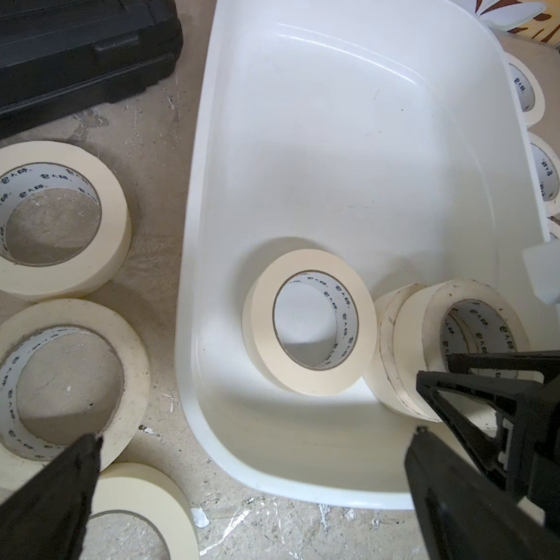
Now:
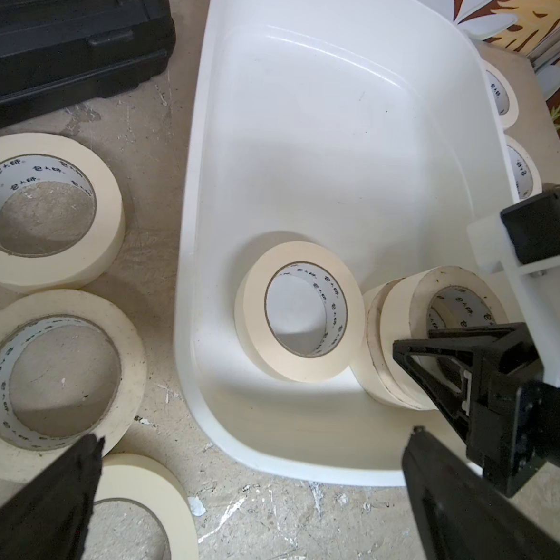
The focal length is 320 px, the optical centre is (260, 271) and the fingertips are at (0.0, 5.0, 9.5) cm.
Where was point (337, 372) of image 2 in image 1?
[349, 384]
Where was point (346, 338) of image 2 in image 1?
[357, 349]
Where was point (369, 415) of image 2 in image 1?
[384, 428]
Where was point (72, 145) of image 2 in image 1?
[79, 152]
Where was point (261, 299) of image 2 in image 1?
[269, 307]
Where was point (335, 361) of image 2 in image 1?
[346, 372]
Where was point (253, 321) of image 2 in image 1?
[260, 331]
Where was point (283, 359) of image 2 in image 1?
[291, 371]
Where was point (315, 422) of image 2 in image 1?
[325, 435]
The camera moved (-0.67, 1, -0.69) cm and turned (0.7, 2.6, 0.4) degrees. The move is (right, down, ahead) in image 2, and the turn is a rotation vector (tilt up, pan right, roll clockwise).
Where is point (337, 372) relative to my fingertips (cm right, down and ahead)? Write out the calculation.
In image 1: (349, 384)
Lens distortion: small
With the camera's turn undone = (349, 384) rotated by (-0.7, -2.6, -0.4) degrees = (335, 387)
Shift in y = 387 - 372 = 15 px
Pixels from centre = 387 - 271 = 116 px
Depth = (focal length · move down - pixels from centre · move ahead) / shift = (320 · 1 - 116 · (-0.69)) / 15 = (320 - (-80.04)) / 15 = 400.04 / 15 = 26.7 cm
Right of the camera ≈ 6.4 cm
Down from the camera ≈ 7.9 cm
From the fingertips = (right, down, depth) - fingertips = (6.4, 7.9, 26.7) - (0.0, 5.0, 9.5) = (6.4, 2.9, 17.2) cm
If I closed now, would that point be between the fingertips? no
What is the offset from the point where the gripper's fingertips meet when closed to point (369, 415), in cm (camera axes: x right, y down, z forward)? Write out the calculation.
In image 1: (384, 428)
Lens distortion: small, but non-square pixels can throw off triangulation
Estimated depth ≈ 30.0 cm
Right of the camera ≈ 10.2 cm
Down from the camera ≈ 12.7 cm
From the fingertips = (right, down, depth) - fingertips = (10.2, 12.7, 30.0) - (0.0, 5.0, 9.5) = (10.2, 7.7, 20.5) cm
If I closed now, would that point be between the fingertips? no
